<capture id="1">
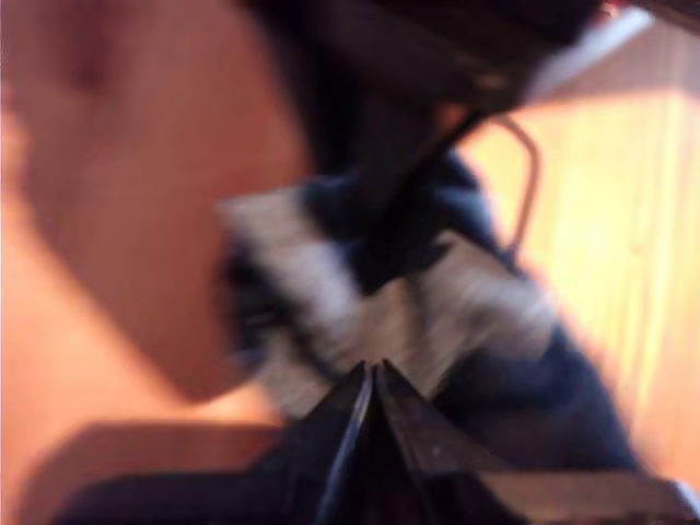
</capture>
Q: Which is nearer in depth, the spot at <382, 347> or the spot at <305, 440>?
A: The spot at <305, 440>
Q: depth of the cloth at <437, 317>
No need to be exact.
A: Around 0.12 m
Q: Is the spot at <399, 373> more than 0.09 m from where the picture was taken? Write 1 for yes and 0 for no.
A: 1
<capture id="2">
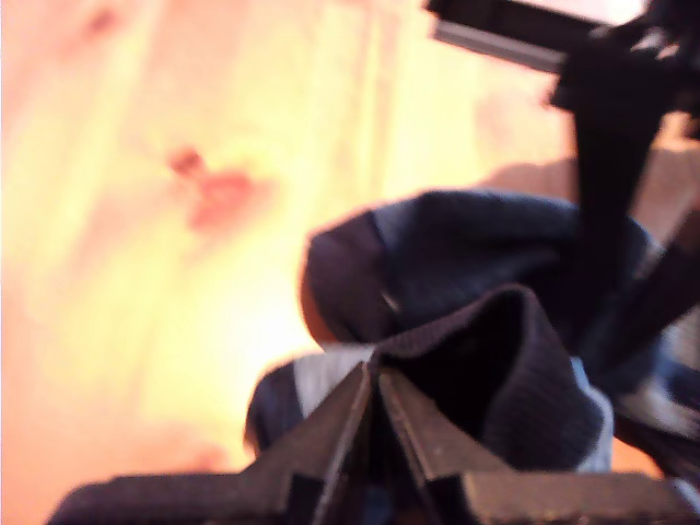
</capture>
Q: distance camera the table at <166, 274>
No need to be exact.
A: Around 0.23 m
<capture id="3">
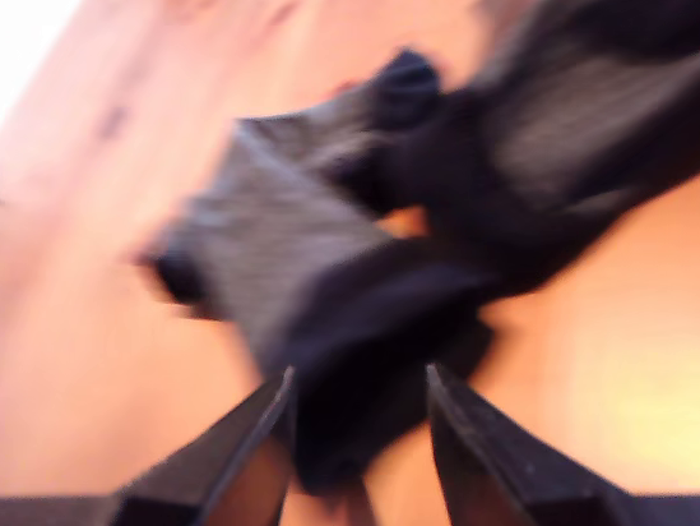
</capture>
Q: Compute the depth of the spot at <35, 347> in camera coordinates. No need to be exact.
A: Around 0.29 m
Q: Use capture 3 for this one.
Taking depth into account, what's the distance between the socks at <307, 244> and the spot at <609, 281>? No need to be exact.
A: Around 0.09 m
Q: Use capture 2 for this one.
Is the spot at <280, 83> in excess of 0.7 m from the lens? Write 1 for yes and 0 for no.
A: 0
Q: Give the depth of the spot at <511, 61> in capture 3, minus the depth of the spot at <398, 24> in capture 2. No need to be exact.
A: -0.14 m
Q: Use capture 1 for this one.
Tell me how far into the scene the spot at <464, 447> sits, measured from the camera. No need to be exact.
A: Around 0.09 m
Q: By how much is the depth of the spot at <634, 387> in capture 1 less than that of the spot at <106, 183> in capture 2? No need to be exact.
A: 0.09 m
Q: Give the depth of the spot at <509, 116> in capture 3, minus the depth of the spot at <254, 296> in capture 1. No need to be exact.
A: 0.04 m
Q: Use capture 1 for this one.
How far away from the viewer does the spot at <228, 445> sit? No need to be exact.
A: Around 0.14 m
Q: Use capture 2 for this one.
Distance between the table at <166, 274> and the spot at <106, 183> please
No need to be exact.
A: Around 0.06 m
